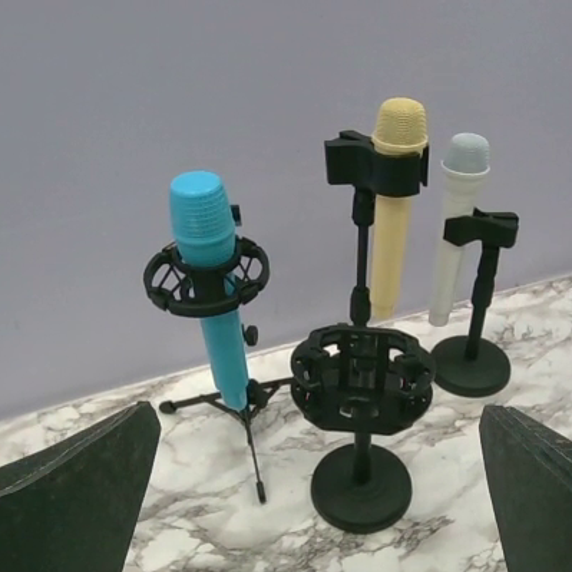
Operator: To separate the yellow mic at (402,135) from the gripper, is it good advice to move the yellow mic at (402,135) toward the camera image's right?
Robot: Yes.
Operator: Would a robot that believes the yellow mic at (402,135) is further right than the blue mic at (201,208) in this view be mistaken?
Robot: No.
